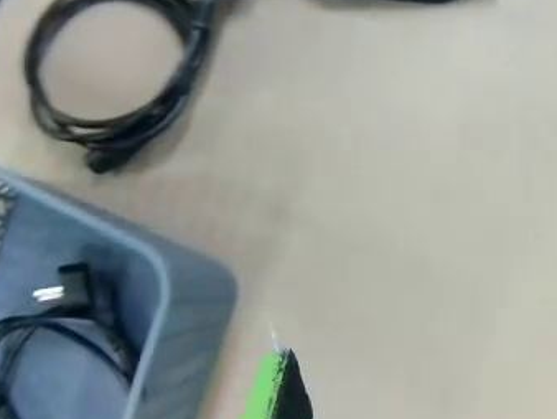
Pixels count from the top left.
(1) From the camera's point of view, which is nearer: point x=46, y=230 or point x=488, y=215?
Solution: Point x=488, y=215
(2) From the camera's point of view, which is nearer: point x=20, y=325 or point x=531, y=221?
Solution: Point x=531, y=221
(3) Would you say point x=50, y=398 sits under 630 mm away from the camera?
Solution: Yes
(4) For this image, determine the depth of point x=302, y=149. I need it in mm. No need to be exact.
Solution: 397 mm
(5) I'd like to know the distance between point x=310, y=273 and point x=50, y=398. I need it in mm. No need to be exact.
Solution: 230 mm
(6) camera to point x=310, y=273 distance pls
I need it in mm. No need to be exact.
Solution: 387 mm
